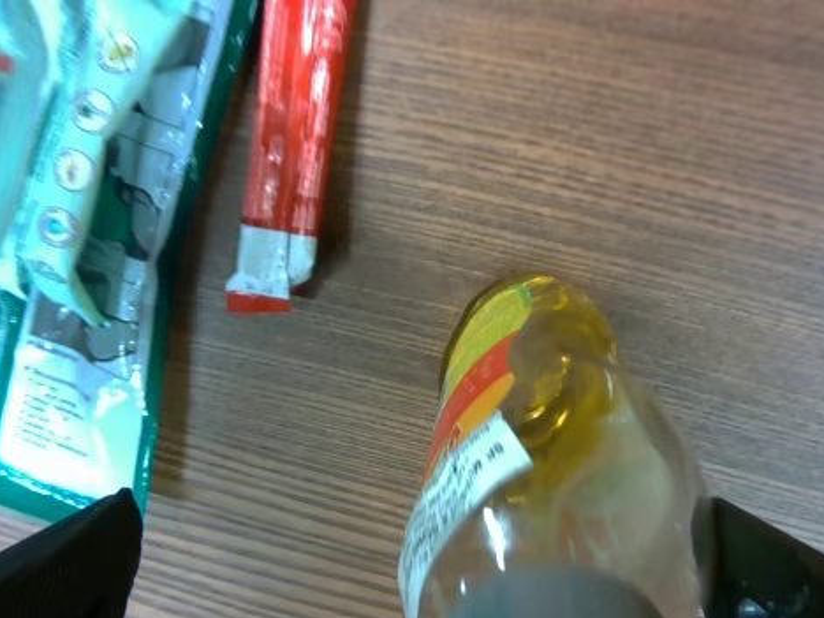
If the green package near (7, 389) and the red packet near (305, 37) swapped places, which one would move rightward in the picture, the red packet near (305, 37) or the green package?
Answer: The green package.
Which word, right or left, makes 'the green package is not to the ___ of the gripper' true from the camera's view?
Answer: Right.
